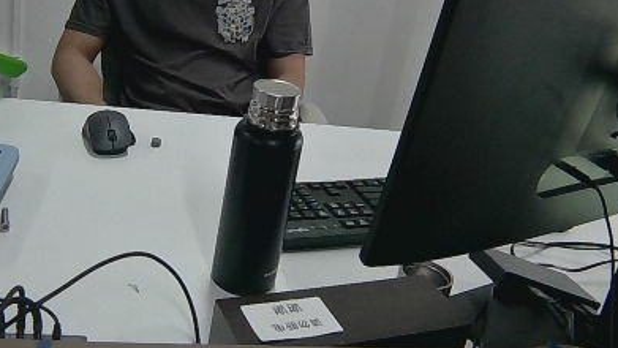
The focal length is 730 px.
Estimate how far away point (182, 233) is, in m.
0.869
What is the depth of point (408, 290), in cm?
71.0
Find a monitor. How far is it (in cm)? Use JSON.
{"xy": [585, 5], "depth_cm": 57.8}
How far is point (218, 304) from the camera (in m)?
0.646
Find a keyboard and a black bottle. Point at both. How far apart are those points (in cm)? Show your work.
Keyboard: at (329, 211), depth ≈ 93.4 cm
Black bottle: at (269, 138), depth ≈ 70.9 cm
Offset across the image ≈ 12.8 cm
Depth offset = 93.4 − 70.9 = 22.5 cm
Total distance = √(offset across the image² + depth offset²) = √(12.8² + 22.5²) = 25.9 cm
